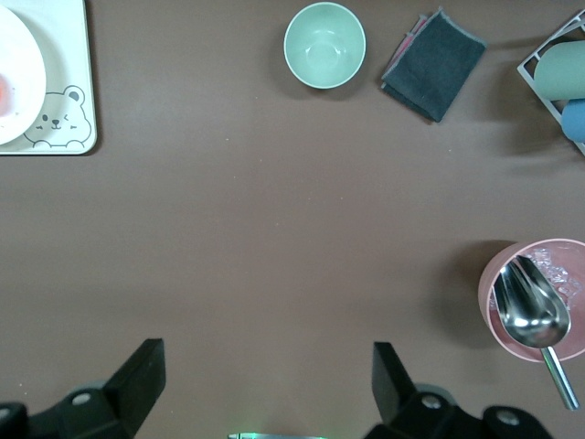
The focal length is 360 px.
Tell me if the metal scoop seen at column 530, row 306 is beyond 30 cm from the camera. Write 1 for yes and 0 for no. 1
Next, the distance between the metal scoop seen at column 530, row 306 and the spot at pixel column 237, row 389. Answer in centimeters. 52.6 cm
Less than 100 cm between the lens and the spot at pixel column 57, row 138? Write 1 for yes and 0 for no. 1
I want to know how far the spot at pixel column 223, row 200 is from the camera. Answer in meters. 0.609 m
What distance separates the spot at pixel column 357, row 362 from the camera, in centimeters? 64.9 cm
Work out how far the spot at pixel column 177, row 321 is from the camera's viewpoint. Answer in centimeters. 64.1 cm
